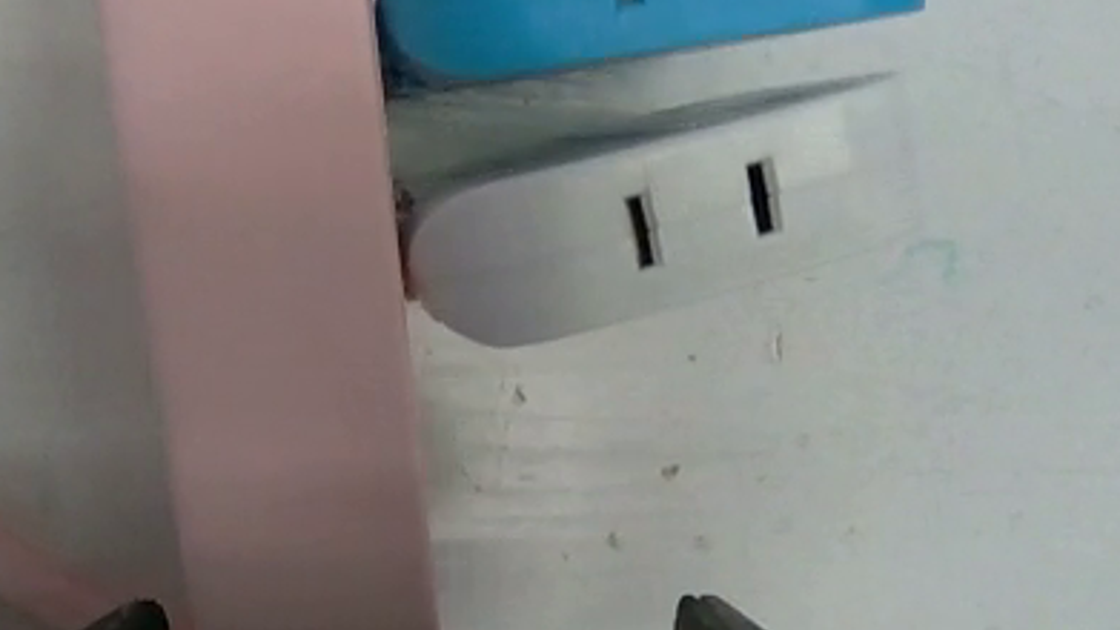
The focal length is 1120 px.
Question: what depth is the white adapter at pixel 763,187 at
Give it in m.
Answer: Maybe 0.109 m.

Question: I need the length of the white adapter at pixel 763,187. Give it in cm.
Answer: Estimated 5.1 cm.

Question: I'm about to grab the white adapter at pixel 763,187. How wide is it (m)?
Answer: The white adapter at pixel 763,187: about 0.017 m.

